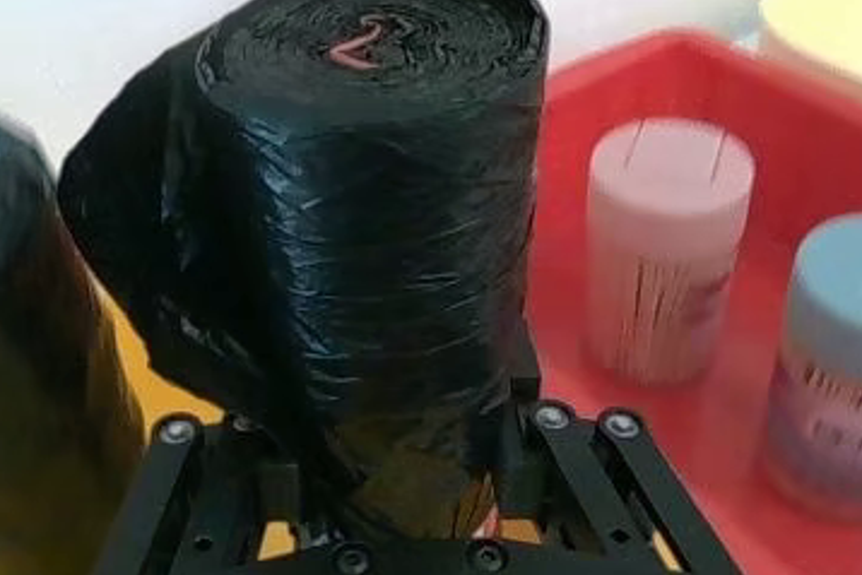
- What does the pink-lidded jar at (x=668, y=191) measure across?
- Around 1.8 inches
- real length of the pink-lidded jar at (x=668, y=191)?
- Around 3.6 inches
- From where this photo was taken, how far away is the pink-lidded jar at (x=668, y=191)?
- Around 11.4 inches
